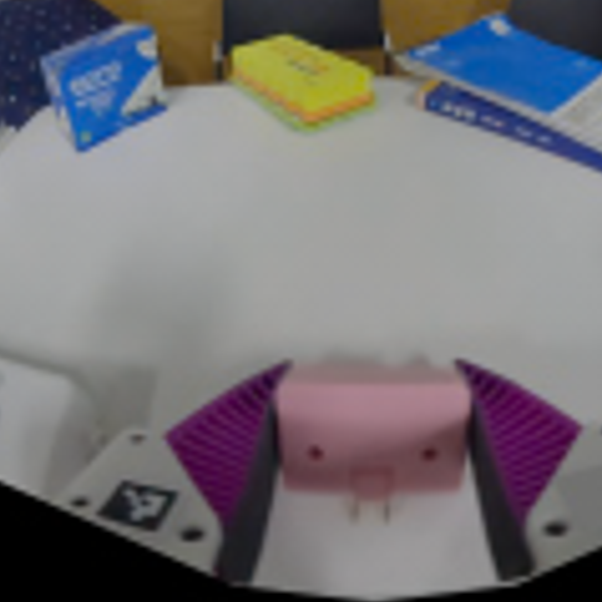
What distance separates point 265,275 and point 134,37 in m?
0.293

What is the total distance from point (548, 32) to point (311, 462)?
1.323m

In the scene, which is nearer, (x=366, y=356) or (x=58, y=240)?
(x=366, y=356)

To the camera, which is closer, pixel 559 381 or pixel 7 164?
pixel 559 381

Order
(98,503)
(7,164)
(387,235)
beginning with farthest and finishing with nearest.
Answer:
(7,164)
(387,235)
(98,503)

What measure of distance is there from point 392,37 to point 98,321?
1.454 meters

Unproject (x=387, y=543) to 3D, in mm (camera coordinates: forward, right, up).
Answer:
(171, 31, -110)

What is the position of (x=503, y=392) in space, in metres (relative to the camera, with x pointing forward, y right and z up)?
(0.142, 0.069, -0.035)

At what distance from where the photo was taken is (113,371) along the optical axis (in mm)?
238

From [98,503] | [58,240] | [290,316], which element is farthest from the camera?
[58,240]

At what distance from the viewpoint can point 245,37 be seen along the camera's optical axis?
106.0 cm

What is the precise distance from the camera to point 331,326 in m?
0.248

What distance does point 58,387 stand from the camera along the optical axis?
19.4 cm

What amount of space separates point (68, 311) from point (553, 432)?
27.8 cm

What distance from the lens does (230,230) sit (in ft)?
1.002

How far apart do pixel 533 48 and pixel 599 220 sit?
30.7 cm

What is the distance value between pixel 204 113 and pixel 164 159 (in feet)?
0.281

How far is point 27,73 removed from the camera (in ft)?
2.894

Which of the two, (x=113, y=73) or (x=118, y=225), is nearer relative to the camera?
(x=118, y=225)

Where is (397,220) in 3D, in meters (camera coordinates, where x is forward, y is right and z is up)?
(0.298, 0.066, 0.055)

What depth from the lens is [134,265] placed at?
0.291 metres

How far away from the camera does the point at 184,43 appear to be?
4.474 ft

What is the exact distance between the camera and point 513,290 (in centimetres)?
24.9
